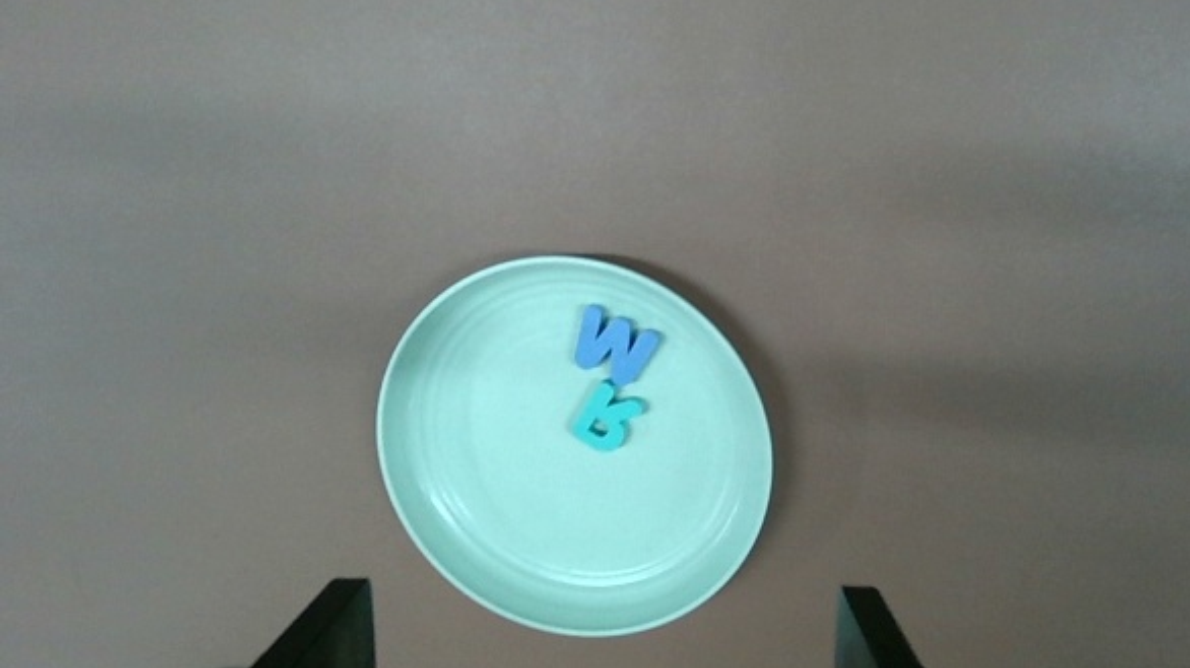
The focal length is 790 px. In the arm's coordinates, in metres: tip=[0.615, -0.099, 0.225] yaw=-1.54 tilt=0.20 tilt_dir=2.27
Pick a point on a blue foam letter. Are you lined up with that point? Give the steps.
Blue foam letter: at (616, 348)
Going straight down, the gripper lands at: (708, 358)
Offset right in the image: about -0.045 m
Offset up in the image: about 0.005 m
Image right, in the arm's axes = (cos(yaw), sin(yaw)) = (cos(-1.54), sin(-1.54)) = (0.031, -1.000)
Image up, in the arm's axes = (-sin(yaw), cos(yaw)) = (1.000, 0.031)
Move = offset right * image right + offset up * image up = -0.045 * (0.031, -1.000) + 0.005 * (1.000, 0.031) = (0.004, 0.045) m
Goal = tip + move = (0.615, -0.099) + (0.004, 0.045) = (0.619, -0.054) m
Length of the move = sqrt(0.004^2 + 0.045^2) = 0.045 m
Lined up (within 0.02 m)? 0.045 >= 0.02, so no
